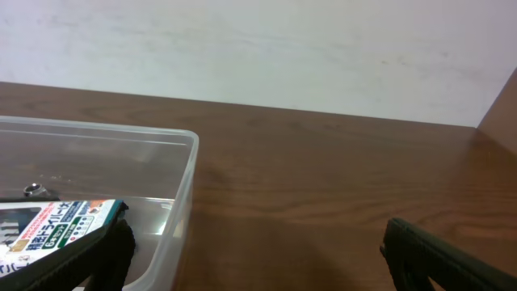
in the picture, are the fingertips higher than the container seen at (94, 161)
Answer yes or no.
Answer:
No.
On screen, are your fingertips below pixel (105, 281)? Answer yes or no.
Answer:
No.
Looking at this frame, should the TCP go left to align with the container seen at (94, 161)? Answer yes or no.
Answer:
Yes
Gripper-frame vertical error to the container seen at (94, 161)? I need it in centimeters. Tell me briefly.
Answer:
You'd move 7.4 cm down.
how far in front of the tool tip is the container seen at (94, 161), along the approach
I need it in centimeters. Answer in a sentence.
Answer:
The along-axis distance from the fingertips to the container seen at (94, 161) works out to 19.7 cm.
